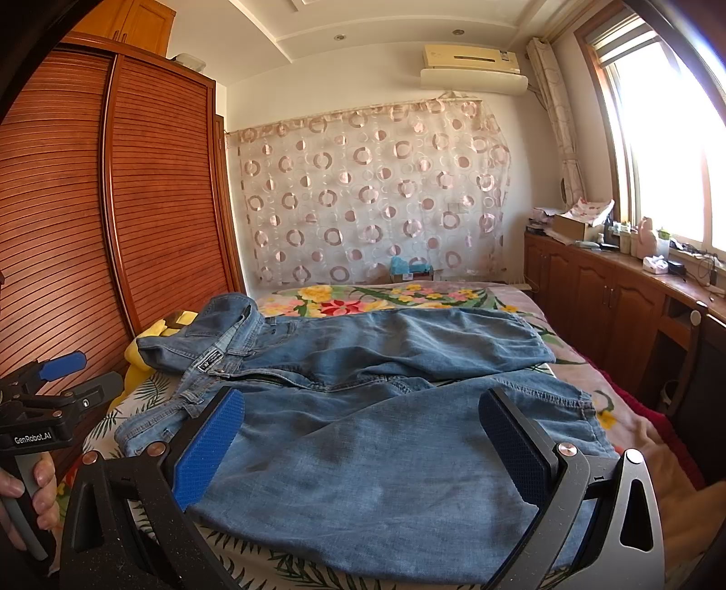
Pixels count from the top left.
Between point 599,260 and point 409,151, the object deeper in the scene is point 409,151.
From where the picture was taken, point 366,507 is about 16.3 cm away.
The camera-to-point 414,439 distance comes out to 22.7 cm.
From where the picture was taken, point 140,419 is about 21.9 cm away.
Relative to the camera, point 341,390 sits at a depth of 30.5 cm.
